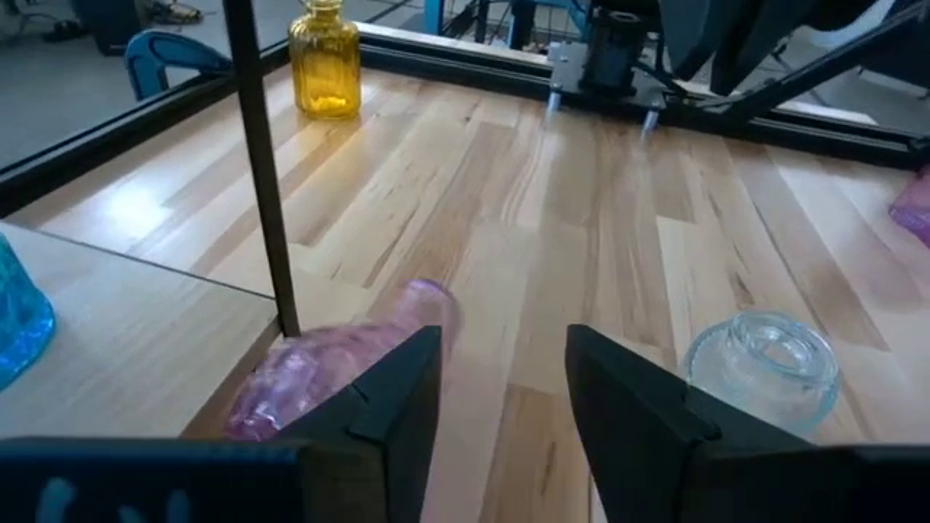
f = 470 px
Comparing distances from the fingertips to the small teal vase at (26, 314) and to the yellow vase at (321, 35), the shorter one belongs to the small teal vase.
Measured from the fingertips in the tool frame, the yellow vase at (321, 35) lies 0.139 m left, 0.105 m up and 0.355 m forward.
